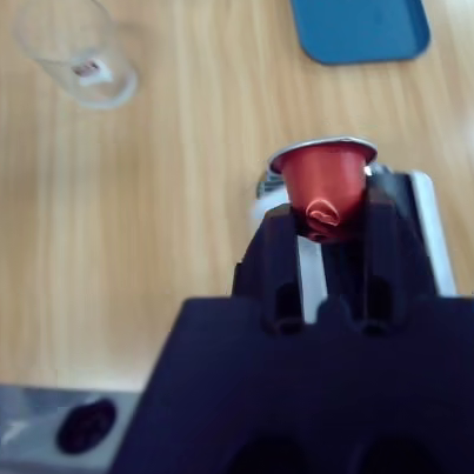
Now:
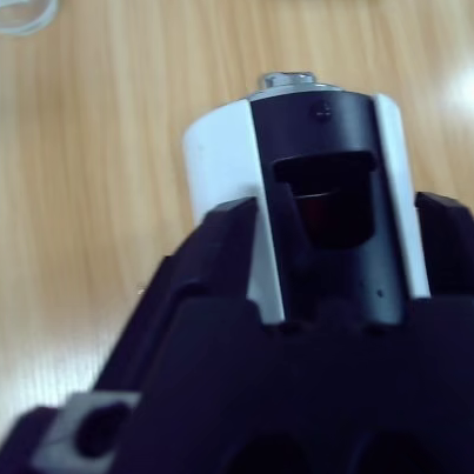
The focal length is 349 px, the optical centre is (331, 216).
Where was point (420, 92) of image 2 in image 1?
[450, 147]
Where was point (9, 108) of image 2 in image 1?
[93, 171]
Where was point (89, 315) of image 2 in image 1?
[149, 355]
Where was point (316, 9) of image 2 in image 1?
[353, 79]
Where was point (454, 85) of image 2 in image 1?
out of view
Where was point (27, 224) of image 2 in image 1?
[101, 270]
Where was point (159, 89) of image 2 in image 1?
[217, 152]
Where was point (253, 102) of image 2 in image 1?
moved
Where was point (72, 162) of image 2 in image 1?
[142, 216]
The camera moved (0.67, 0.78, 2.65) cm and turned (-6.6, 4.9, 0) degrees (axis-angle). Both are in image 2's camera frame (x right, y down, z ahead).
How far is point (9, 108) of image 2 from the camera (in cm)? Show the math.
In image 1: (93, 171)
Lens distortion: too large to triangulate
Depth ≈ 28.0 cm
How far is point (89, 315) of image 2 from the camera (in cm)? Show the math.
In image 1: (149, 355)
Lens distortion: small
With the camera's turn undone = (149, 355) rotated by (6.6, -4.9, 0) degrees = (117, 316)
Parallax in x = 117 − 89 = 28 px
Pixels from centre = 117 − 331 = -214 px
Depth = (focal length × move right − pixels from centre × move ahead) ÷ parallax = (349 × 0.67 − (-214) × 2.65) ÷ 28 = (233.83 − (-567.1)) ÷ 28 = 800.93 ÷ 28 = 28.6 cm
